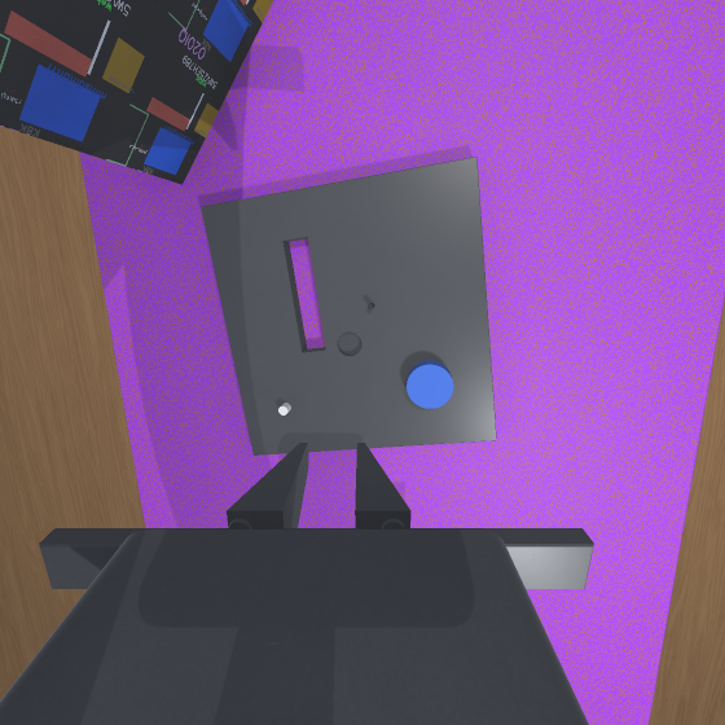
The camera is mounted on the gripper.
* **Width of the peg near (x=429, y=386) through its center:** 4 cm
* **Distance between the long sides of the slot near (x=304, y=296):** 2 cm
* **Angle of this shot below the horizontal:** 74°
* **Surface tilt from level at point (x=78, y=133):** 90°
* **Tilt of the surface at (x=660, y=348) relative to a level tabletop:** 0°
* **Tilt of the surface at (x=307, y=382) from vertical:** 90°
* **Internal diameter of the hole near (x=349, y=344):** 2 cm
